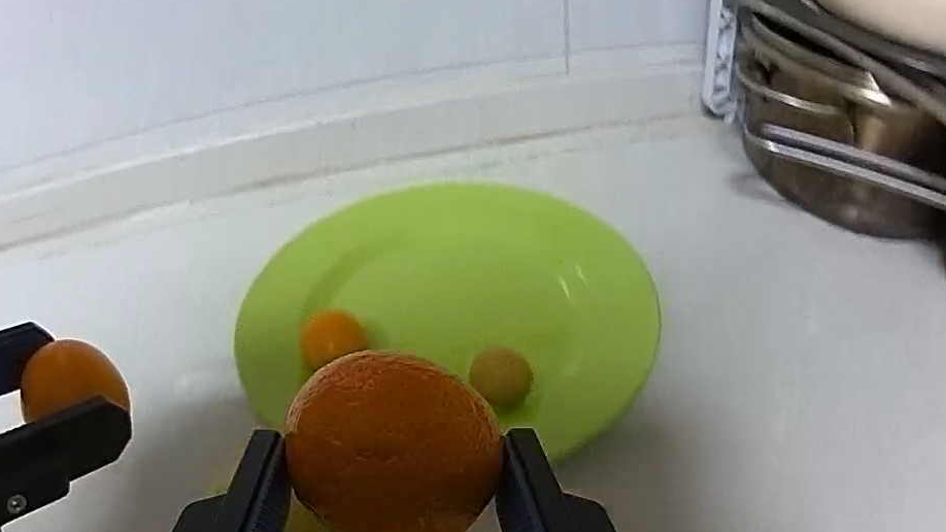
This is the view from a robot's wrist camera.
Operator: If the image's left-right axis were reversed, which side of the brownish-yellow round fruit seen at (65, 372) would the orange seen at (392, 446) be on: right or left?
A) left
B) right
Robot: A) left
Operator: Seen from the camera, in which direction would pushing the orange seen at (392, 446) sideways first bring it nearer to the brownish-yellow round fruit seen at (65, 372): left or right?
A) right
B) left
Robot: B) left
